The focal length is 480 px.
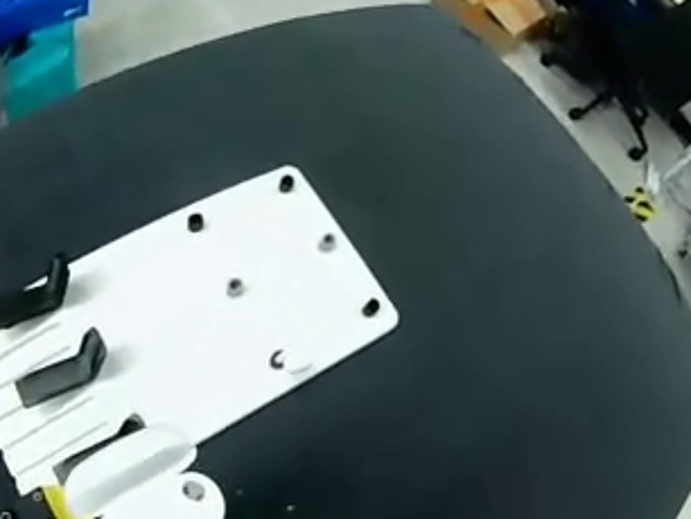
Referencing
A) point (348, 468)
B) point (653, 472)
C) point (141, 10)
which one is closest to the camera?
point (348, 468)

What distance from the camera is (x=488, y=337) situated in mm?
387

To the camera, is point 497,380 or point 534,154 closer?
point 497,380

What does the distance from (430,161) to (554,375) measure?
0.761 feet

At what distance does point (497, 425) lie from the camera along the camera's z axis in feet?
1.16

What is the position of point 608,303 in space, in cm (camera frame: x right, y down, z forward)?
(28.1, 3.4, 45.4)

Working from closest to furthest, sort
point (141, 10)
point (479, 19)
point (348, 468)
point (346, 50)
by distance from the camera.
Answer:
point (348, 468), point (346, 50), point (141, 10), point (479, 19)

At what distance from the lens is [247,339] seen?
32.0 cm

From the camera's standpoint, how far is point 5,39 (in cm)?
92.3

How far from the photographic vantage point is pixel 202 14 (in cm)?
167.0

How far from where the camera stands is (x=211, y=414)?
29.1 centimetres

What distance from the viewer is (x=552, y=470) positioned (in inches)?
13.83

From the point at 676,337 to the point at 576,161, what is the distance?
9.69 inches

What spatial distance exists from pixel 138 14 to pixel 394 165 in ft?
5.58

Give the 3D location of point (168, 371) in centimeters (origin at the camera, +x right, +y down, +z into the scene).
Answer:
(-11.8, 7.2, 29.5)

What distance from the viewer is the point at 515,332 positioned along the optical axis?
15.67 inches

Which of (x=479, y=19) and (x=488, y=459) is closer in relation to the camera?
(x=488, y=459)

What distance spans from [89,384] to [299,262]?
0.18 m

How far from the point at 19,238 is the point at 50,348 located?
0.10 metres

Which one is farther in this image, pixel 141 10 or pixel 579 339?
pixel 141 10

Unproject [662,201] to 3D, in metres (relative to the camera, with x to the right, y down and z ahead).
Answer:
(1.567, -0.371, 1.993)

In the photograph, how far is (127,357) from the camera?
0.29 meters

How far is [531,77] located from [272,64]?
199.8 cm
